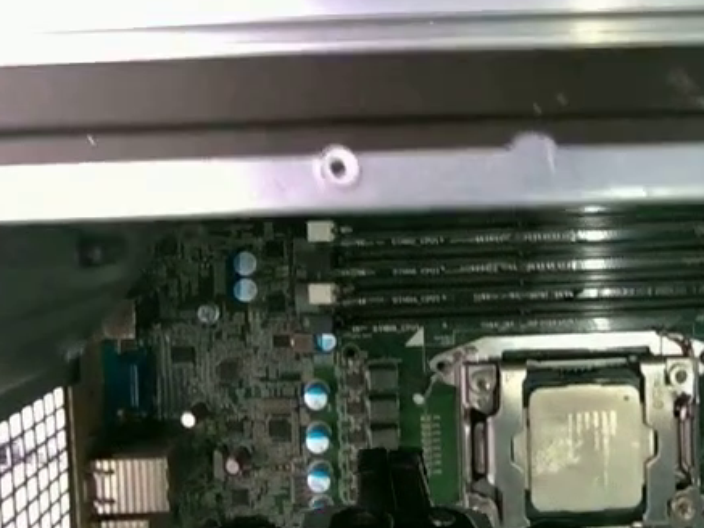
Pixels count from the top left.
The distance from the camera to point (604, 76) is 7 cm.
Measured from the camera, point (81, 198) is 7 cm away.
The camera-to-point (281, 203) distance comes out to 8 cm.
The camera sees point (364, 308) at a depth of 23 cm.
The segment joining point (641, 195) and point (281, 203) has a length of 4 cm.
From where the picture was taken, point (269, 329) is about 23 cm away.
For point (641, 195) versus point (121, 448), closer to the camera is point (641, 195).
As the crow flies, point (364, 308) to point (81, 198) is 16 cm.
